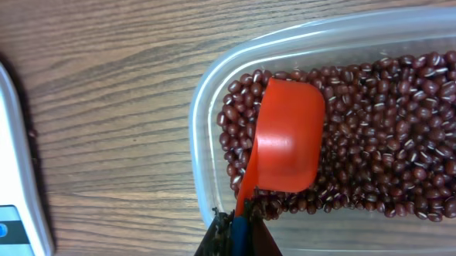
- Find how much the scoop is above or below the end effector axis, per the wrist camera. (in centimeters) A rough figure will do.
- Up 3 cm
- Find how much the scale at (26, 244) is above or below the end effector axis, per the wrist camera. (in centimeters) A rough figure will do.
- Down 11 cm
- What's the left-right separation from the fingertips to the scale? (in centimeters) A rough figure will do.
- Left 20 cm
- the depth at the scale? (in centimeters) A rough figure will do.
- Approx. 22 cm
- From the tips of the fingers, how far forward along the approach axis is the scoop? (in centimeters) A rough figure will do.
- Approx. 3 cm
